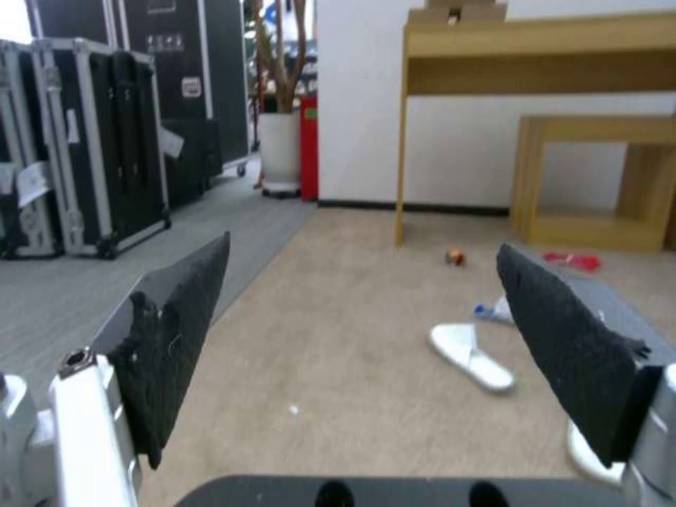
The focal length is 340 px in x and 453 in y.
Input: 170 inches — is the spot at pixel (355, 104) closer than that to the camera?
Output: Yes.
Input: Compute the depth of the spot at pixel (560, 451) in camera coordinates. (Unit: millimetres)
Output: Close to 687 millimetres.
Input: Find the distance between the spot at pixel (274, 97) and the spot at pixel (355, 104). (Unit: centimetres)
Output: About 85.2 centimetres apart.
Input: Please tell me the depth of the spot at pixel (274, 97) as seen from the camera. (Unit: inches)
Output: About 107.7 inches from the camera.
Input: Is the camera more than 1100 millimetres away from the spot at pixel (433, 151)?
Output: Yes.
